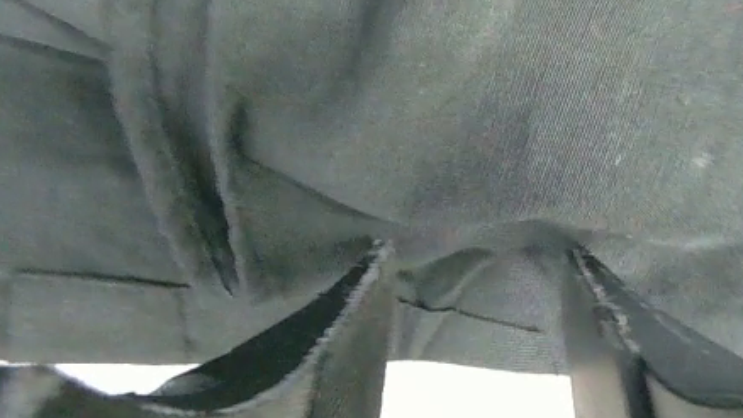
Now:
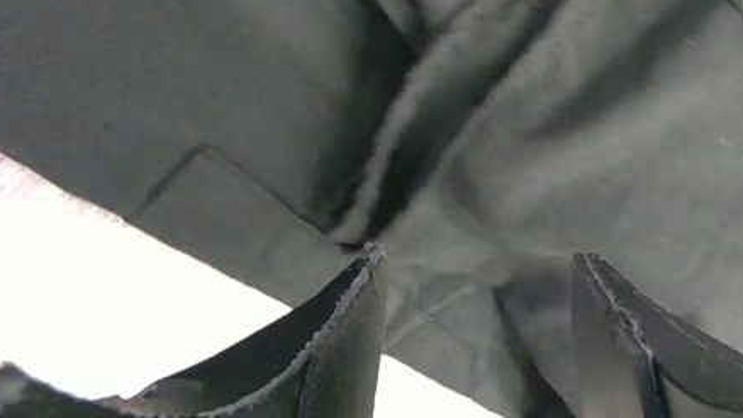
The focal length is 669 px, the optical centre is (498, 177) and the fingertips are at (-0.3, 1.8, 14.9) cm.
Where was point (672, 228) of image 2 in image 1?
[627, 135]
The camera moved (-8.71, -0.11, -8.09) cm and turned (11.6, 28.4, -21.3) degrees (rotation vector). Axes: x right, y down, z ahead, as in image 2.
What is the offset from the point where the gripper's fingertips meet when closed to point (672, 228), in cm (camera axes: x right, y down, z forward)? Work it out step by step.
Match in image 1: (627, 135)
Lens distortion: small
Corrected for the turn = (627, 135) rotated by (-11.6, -28.4, 21.3) degrees = (274, 259)
Disparity in x = 274 − 672 = -398 px
Pixels from centre = 274 − 498 = -224 px
Depth = (focal length × move right − pixels from centre × move ahead) / disparity = (669 × (-8.71) − (-224) × (-8.09)) / (-398) = (-5826.99 − 1812.16) / (-398) = -7639.15 / (-398) = 19.2 cm
Right of the camera = (x − centre x) × depth / focal length = (672 − 498) × 19.2 / 669 = 5.0 cm
Down from the camera = (y − centre y) × depth / focal length = (228 − 177) × 19.2 / 669 = 1.5 cm
Offset = (right, down, depth) − fingertips = (5.0, 1.5, 19.2) − (-0.3, 1.8, 14.9) = (5.3, -0.3, 4.3) cm
Is that point where the fingertips would close? no
